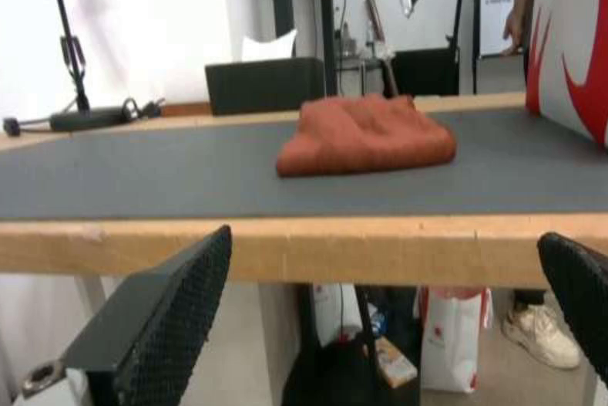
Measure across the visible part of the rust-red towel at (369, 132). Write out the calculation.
Real size ~ 12.6 cm
Edges: (292, 138), (446, 128)
Size in the image = sqrt((446 - 292)**2 + (138 - 128)**2) = 154 px
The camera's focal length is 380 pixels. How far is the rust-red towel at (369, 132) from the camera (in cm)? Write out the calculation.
Distance = focal length * real size / size in the image = 380 * 12.6 / 154 = 31.1 cm
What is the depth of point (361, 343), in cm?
131.3
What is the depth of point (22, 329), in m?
1.20
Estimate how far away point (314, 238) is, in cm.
20.4
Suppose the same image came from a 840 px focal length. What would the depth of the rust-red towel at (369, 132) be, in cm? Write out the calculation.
Distance = focal length * real size / size in the image = 840 * 12.6 / 154 = 68.7 cm
